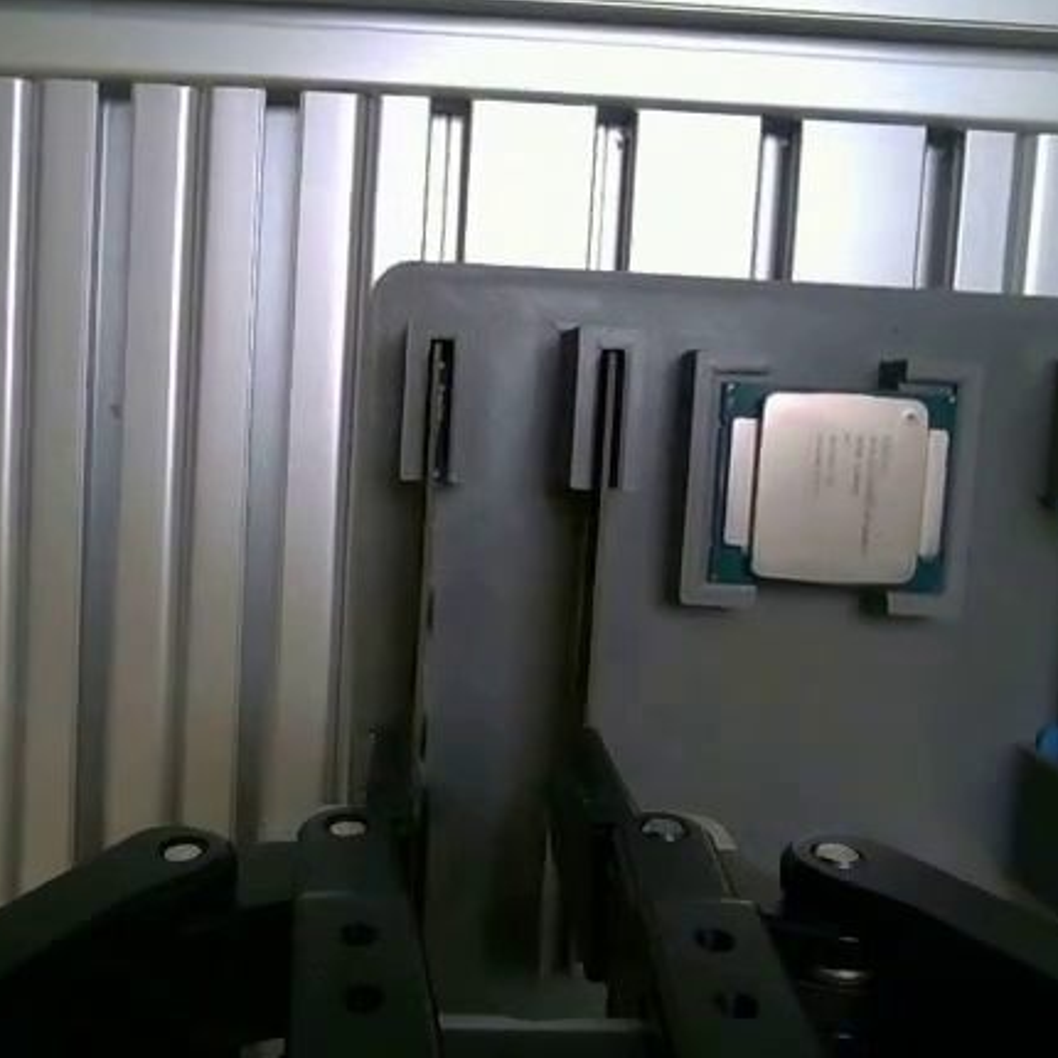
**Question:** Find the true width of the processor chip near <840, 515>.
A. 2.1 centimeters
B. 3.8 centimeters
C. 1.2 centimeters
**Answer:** B.

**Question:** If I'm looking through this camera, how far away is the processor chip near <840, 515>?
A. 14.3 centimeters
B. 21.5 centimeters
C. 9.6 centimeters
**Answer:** B.

